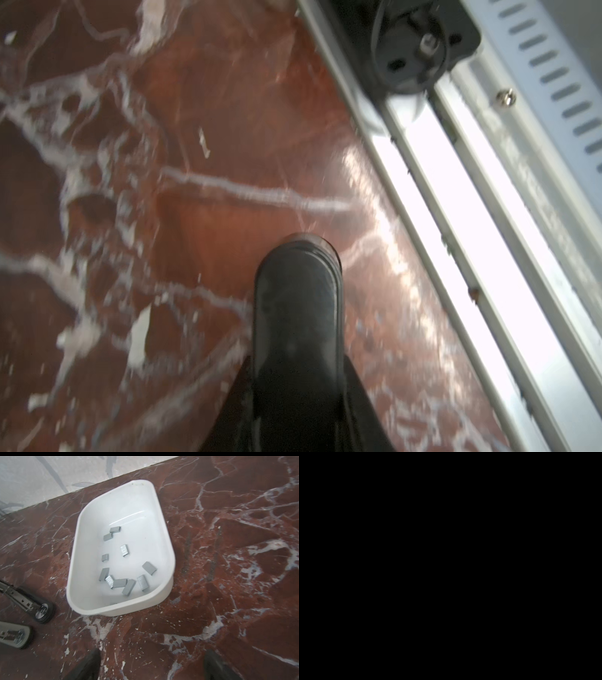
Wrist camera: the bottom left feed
Before approaching the white oblong plastic tray at pixel (78, 524), how far must I move horizontally and vertically to be lined up, in cm? A rough figure will do.

14 cm to the left and 5 cm up, then it's aligned.

In this picture, how far from the camera is the white oblong plastic tray at pixel (78, 524), in cm? A rough figure will do.

About 27 cm from the camera.

